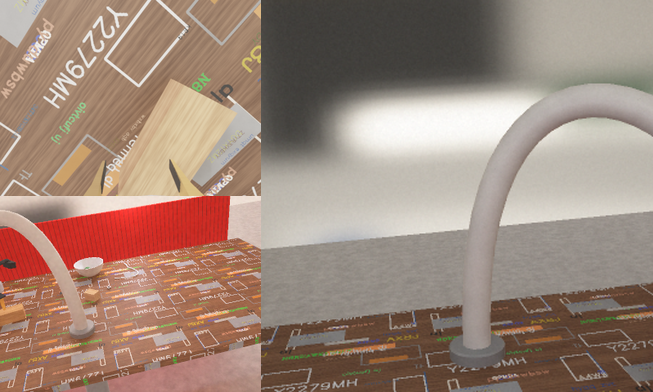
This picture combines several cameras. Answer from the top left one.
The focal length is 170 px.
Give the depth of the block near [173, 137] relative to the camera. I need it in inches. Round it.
6 in
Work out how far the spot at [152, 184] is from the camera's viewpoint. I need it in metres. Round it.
0.16 m
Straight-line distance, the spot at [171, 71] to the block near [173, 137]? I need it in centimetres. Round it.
7 cm
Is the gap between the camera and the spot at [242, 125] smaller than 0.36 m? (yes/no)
yes
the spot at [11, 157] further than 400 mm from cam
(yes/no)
no
